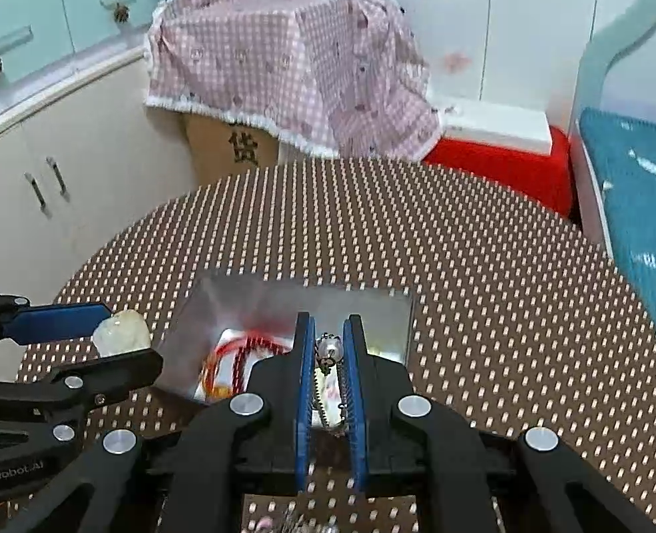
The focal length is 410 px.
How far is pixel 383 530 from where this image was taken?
20.3cm

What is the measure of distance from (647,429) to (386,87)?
1.20 meters

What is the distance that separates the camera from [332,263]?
0.37 meters

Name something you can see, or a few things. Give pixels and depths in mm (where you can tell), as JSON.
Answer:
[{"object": "silver pearl earring", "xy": [329, 350], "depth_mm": 130}, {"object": "box", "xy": [394, 317]}, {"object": "pendant", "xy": [122, 332], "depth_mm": 174}]

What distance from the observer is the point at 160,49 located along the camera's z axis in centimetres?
95.6

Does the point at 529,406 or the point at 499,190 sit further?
the point at 499,190

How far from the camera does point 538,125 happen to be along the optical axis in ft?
4.05

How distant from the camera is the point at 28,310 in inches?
5.90

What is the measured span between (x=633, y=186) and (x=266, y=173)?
39.38 inches

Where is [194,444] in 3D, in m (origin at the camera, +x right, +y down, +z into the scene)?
(-0.025, 0.034, 0.070)

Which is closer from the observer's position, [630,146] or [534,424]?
[534,424]

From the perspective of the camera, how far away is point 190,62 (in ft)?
3.16

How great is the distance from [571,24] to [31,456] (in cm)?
163.2

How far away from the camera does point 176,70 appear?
39.47 inches

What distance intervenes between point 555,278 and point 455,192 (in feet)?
0.51

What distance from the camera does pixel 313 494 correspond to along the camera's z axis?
0.734 feet

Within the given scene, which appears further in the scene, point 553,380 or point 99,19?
point 99,19

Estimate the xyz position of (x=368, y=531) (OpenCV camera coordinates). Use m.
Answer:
(0.023, 0.155, 0.203)
